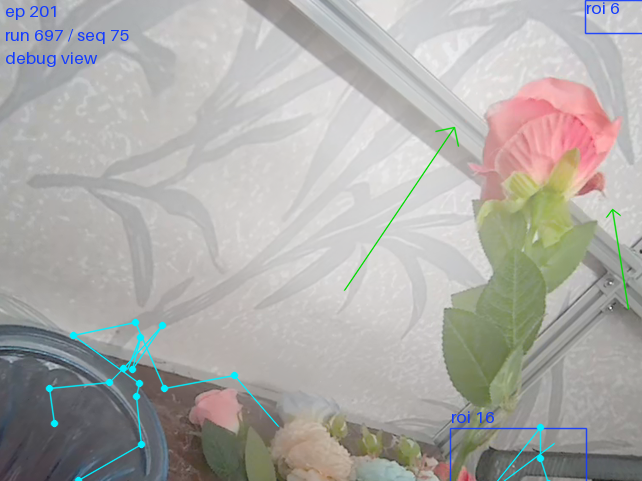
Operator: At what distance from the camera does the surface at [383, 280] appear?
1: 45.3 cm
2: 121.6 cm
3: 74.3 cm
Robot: 3: 74.3 cm
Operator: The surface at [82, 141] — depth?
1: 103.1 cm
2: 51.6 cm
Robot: 2: 51.6 cm
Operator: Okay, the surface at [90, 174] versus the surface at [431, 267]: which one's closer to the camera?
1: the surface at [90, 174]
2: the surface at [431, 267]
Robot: 1: the surface at [90, 174]
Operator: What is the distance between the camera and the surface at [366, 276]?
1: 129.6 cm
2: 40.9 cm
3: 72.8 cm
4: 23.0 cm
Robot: 3: 72.8 cm
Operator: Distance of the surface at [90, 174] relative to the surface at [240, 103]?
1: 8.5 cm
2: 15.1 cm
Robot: 2: 15.1 cm
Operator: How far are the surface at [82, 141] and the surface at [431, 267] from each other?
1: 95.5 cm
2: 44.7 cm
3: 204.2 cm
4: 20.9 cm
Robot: 2: 44.7 cm
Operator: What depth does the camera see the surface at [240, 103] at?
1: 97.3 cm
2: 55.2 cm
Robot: 2: 55.2 cm
